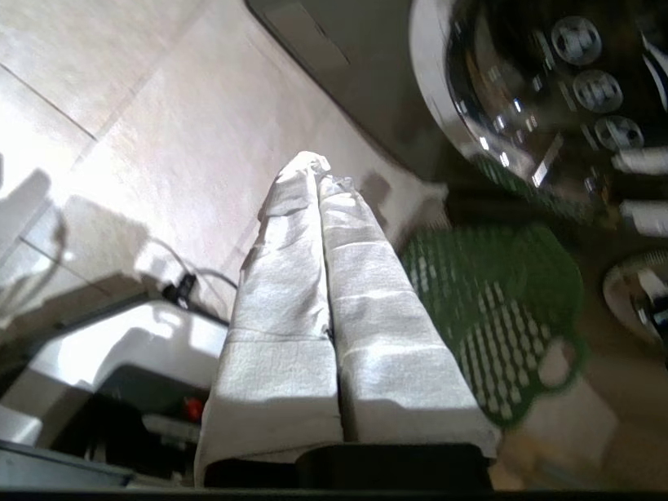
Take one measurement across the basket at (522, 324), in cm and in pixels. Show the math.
Real size ≈ 38.4 cm
Opposite edges: (467, 226), (559, 390)
Size in pixels = sqrt((559 - 467)^2 + (390 - 226)^2) = 188 px
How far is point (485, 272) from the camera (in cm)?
122.1
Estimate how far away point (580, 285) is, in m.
1.135
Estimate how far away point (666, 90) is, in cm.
68.9
